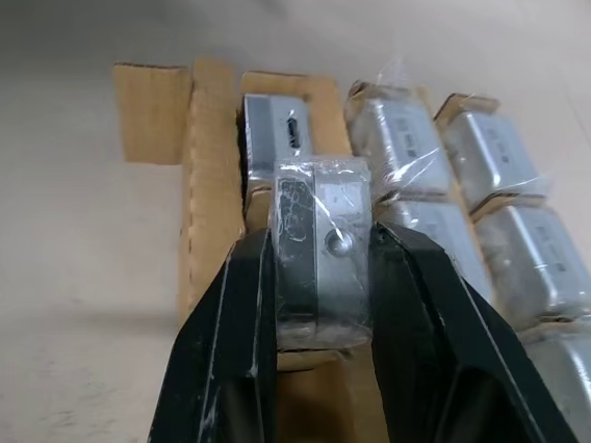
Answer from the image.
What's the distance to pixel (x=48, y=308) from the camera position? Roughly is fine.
~131 mm
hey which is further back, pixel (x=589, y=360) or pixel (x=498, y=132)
pixel (x=498, y=132)
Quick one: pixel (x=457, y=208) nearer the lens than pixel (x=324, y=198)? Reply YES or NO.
NO
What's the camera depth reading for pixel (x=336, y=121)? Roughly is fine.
~151 mm
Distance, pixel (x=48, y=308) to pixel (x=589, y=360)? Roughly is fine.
~167 mm
